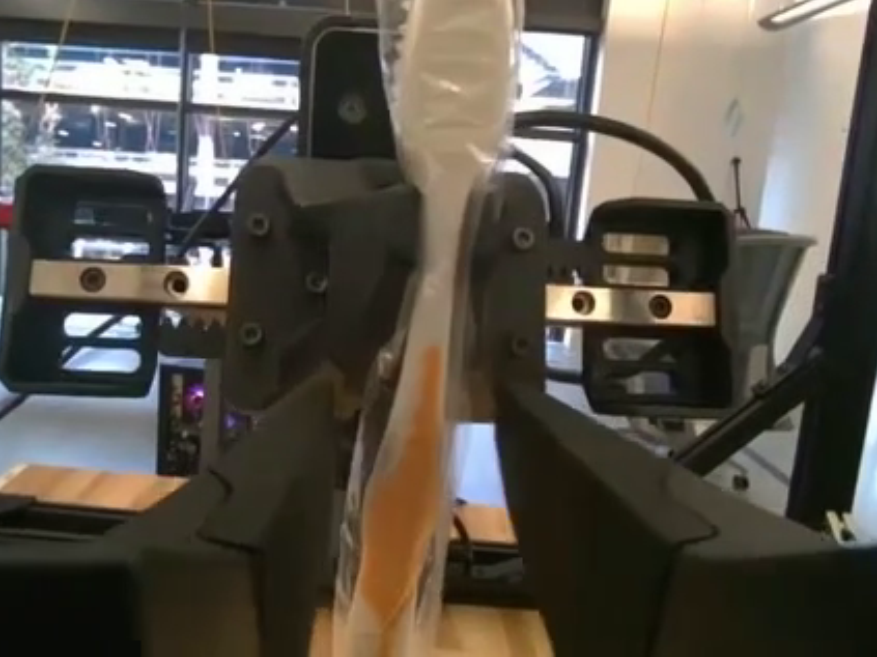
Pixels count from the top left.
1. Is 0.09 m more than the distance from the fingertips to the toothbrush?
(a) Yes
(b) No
(a) Yes
